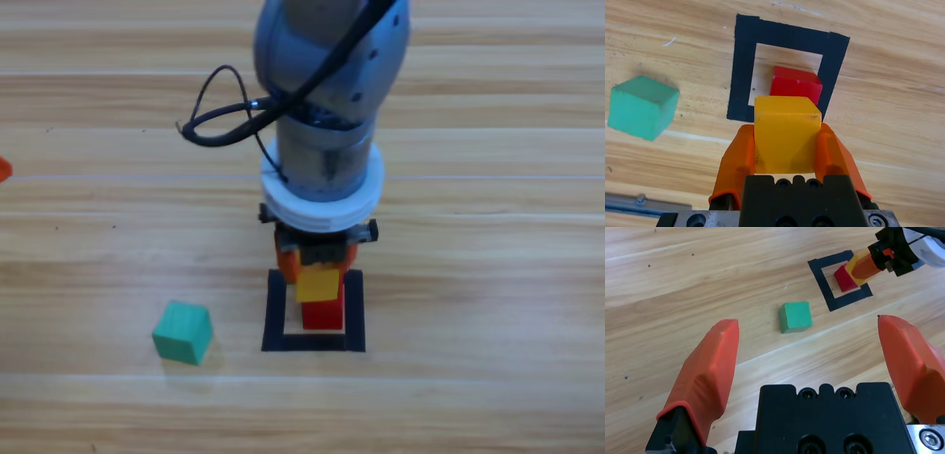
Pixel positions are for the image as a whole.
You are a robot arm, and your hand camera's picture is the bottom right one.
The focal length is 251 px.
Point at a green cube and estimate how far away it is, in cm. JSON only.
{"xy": [795, 317], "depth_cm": 38.3}
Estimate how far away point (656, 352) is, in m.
0.354
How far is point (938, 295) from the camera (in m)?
0.533
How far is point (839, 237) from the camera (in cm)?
50.3
